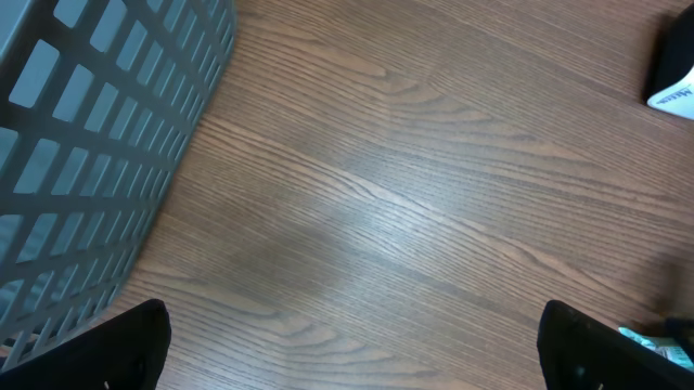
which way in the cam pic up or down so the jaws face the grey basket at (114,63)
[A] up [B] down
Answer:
A
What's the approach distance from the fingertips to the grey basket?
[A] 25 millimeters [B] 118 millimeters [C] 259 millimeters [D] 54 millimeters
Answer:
B
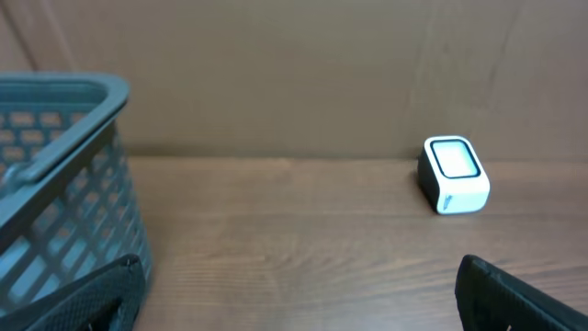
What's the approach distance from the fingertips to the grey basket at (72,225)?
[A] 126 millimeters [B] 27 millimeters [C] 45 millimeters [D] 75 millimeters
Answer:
A
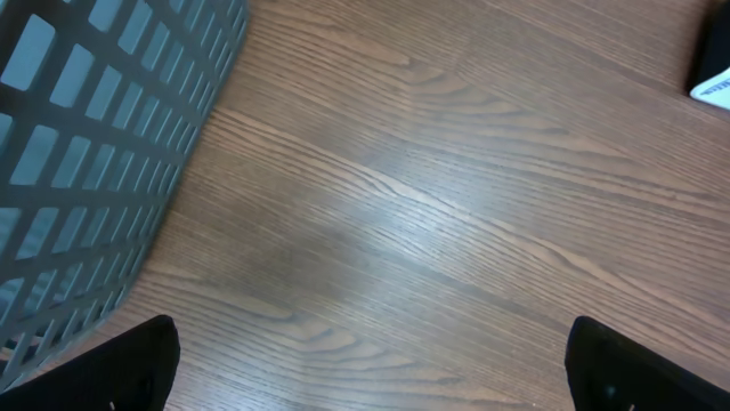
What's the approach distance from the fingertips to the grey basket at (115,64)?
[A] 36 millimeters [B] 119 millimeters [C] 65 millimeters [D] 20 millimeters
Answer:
B
